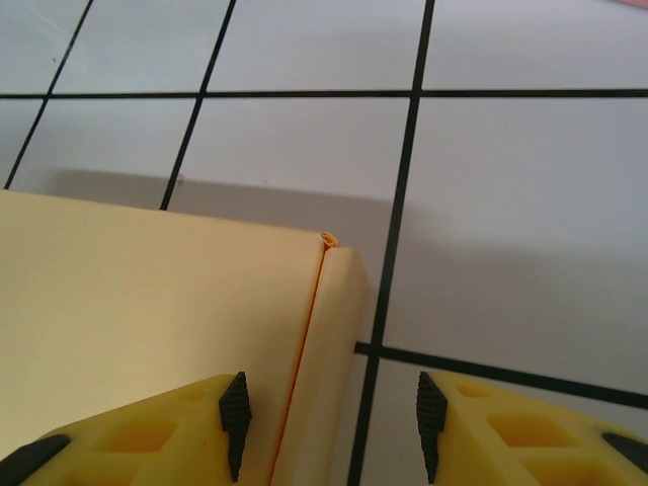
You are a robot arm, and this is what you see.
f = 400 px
Along the viewing direction, how far away is the spot at (322, 330) (mm)?

101 millimetres

The spot at (385, 155) — depth (mm)?

153 millimetres

So how far away from us is the spot at (80, 309) in this picture (mm)?

121 millimetres

Work out how far the spot at (225, 162) is from the camera's viewpoint. In mm, please.

172 millimetres

Which has the larger distance to the camera, the spot at (255, 136) or the spot at (500, 400)?

The spot at (255, 136)

